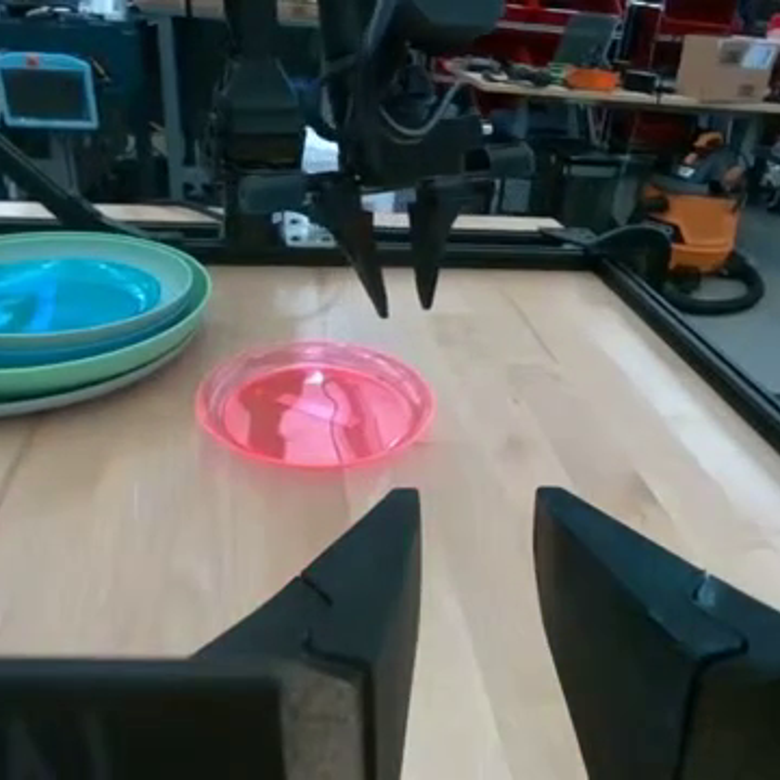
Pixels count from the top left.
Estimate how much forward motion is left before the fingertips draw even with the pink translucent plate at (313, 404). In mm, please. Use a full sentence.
Along the gripper's pointing direction, the pink translucent plate at (313, 404) lies ahead of the fingertips by 356 millimetres.
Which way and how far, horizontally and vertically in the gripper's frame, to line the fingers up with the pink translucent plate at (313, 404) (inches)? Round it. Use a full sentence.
The sideways and vertical offset from the gripper's axis to the pink translucent plate at (313, 404) is 3 inches to the left and 5 inches down.
